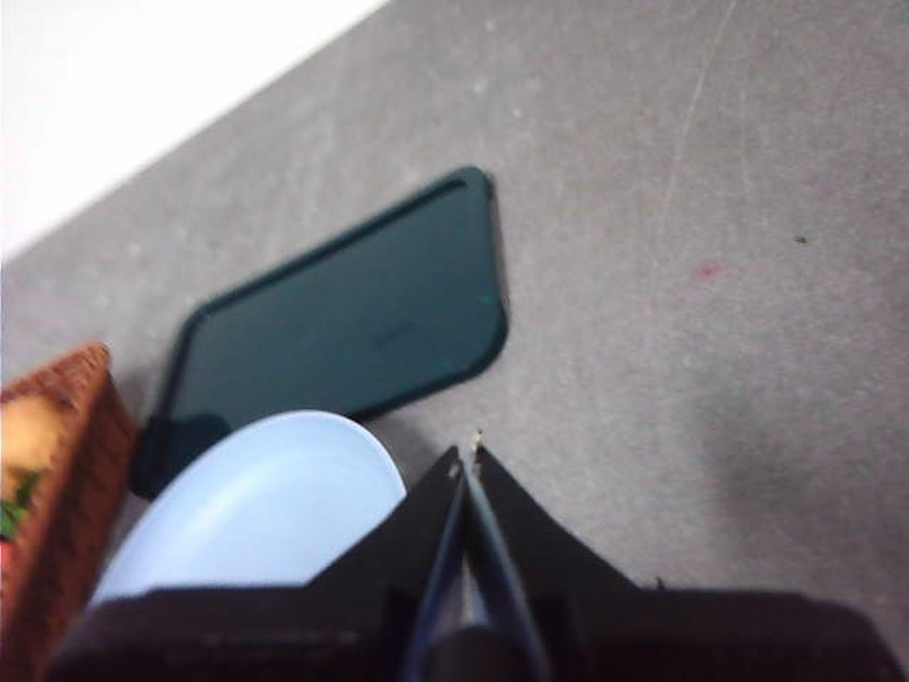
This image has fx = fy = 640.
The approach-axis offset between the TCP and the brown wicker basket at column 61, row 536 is 17 centimetres.
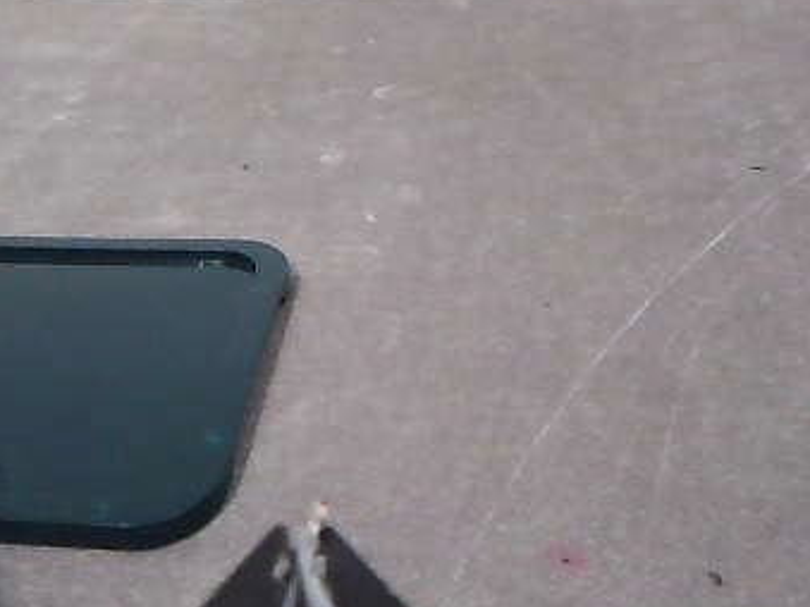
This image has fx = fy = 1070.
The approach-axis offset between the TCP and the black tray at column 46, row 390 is 22 centimetres.
